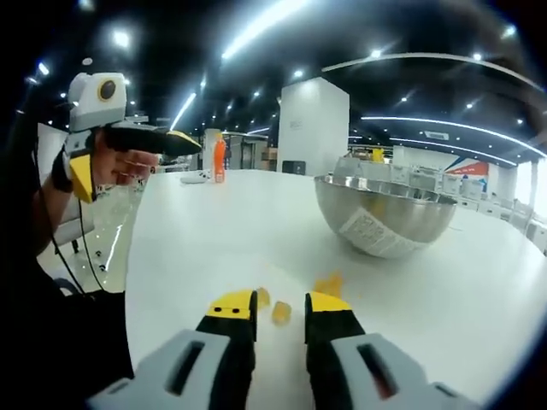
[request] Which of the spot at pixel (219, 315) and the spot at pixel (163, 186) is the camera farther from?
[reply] When the spot at pixel (219, 315) and the spot at pixel (163, 186) are compared by camera distance, the farther is the spot at pixel (163, 186).
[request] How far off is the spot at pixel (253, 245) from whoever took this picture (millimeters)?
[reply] The estimated depth of the spot at pixel (253, 245) from the camera is 252 mm.
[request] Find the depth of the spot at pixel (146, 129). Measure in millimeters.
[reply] By my estimate, the spot at pixel (146, 129) is 164 mm from the camera.
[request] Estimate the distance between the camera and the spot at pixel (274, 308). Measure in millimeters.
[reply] The distance from the camera to the spot at pixel (274, 308) is 137 mm.
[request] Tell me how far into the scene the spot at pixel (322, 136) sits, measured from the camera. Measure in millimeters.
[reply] The scene depth at the spot at pixel (322, 136) is 2924 mm.
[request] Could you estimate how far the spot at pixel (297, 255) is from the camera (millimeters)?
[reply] The spot at pixel (297, 255) is at a depth of 232 mm.
